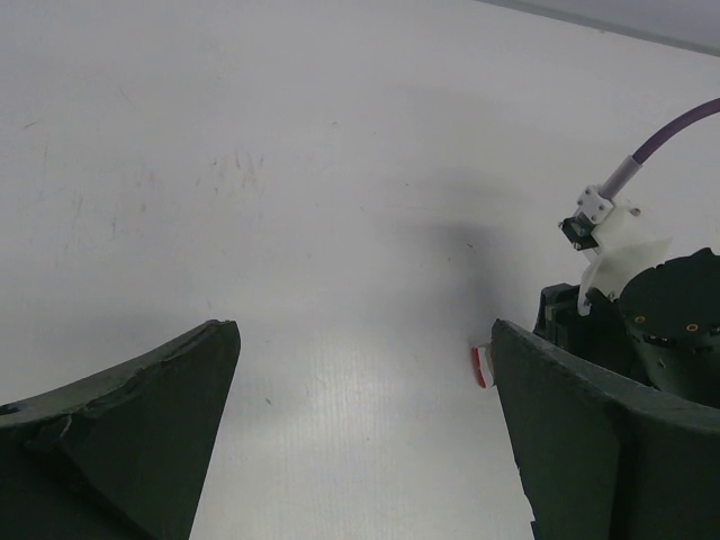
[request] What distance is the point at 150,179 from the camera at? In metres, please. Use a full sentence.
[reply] The point at 150,179 appears at a camera distance of 0.361 meters.
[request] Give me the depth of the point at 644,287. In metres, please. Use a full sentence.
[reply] In camera coordinates, the point at 644,287 has a depth of 0.219 meters.
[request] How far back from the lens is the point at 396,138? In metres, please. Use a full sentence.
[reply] Looking through the camera, the point at 396,138 is about 0.432 meters away.
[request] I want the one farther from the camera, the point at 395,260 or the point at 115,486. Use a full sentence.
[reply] For the point at 395,260 versus the point at 115,486, the deeper object is the point at 395,260.
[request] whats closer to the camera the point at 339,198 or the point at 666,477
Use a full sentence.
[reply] Between the point at 666,477 and the point at 339,198, the nearer to the camera turns out to be the point at 666,477.
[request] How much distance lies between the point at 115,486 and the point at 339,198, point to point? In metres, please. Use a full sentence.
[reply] Taking depth into account, the point at 115,486 and the point at 339,198 are 0.342 meters apart.
